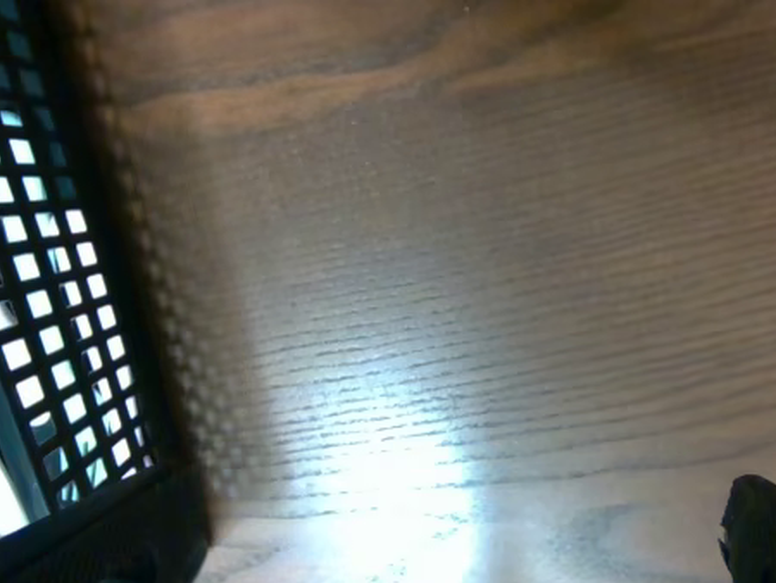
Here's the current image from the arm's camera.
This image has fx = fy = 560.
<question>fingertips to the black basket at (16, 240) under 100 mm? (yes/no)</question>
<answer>No.</answer>
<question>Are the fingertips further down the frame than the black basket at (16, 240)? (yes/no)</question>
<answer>Yes.</answer>
